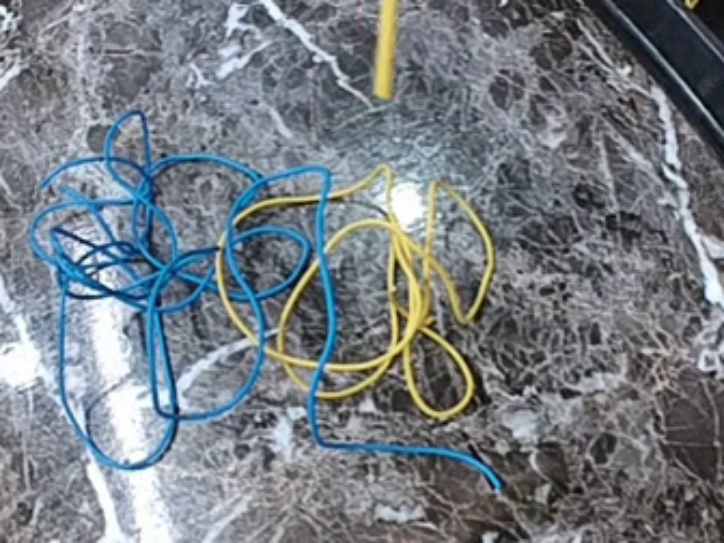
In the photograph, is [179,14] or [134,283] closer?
[134,283]

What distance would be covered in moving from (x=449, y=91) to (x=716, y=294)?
131mm

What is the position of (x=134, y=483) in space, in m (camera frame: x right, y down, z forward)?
(-0.080, 0.076, 0.247)

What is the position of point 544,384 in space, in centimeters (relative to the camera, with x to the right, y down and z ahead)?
(6.1, 3.8, 24.0)

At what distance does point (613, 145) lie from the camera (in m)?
0.269

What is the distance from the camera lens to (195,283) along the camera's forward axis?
0.274 m

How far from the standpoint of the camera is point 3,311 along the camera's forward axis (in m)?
0.282

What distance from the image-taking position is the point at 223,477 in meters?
0.244

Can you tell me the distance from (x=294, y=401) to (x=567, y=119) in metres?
0.149

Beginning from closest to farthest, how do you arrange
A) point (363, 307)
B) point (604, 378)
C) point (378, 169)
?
point (604, 378)
point (363, 307)
point (378, 169)

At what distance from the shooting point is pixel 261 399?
0.830 feet

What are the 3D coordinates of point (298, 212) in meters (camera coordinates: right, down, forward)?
(-0.024, -0.022, 0.279)

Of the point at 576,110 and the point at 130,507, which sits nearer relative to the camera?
the point at 130,507

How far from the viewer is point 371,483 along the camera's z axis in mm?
237

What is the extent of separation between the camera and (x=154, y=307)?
27.2 centimetres

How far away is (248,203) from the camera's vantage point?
283mm

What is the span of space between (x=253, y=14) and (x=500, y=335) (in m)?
0.185

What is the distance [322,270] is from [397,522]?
0.091 m

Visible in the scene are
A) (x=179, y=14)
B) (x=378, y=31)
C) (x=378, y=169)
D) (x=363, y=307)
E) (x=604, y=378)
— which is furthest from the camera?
(x=179, y=14)

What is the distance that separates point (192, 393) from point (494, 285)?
113mm

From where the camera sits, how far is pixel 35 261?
28.9 cm

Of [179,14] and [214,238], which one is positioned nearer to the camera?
[214,238]

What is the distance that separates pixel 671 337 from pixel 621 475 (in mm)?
50
